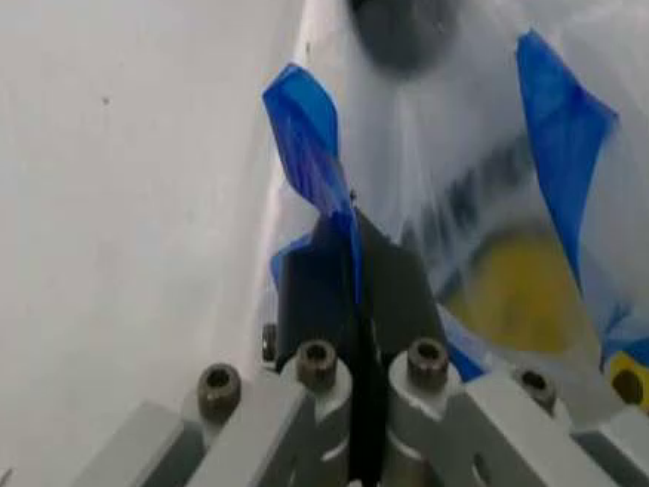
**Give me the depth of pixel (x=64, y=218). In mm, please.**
202

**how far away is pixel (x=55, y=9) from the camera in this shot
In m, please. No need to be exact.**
0.18

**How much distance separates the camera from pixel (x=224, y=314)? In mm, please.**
238

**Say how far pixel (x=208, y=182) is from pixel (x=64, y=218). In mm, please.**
63

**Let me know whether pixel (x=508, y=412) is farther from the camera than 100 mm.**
nope

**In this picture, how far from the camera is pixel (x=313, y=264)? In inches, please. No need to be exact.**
5

